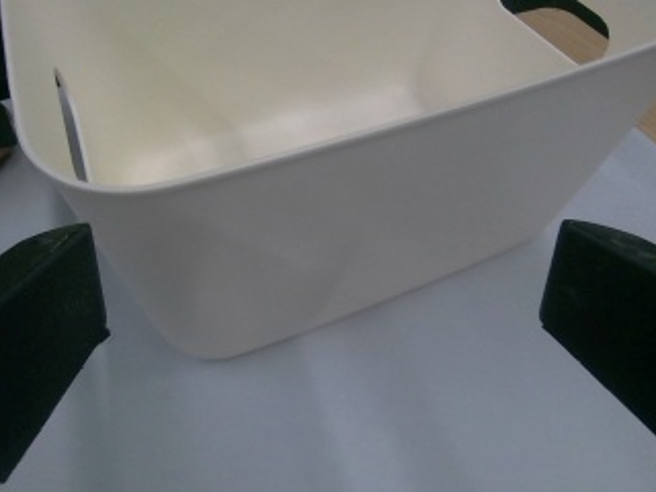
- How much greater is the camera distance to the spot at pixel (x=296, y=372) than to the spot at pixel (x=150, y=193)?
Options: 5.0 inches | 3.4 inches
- 5.0 inches
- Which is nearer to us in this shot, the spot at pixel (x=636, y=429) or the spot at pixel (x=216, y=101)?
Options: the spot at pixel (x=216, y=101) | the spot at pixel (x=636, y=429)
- the spot at pixel (x=636, y=429)
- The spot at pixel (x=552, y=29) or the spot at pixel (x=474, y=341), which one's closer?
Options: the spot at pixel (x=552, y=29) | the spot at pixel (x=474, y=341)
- the spot at pixel (x=474, y=341)
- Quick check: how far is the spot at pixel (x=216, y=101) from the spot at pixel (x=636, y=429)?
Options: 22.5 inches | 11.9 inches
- 11.9 inches
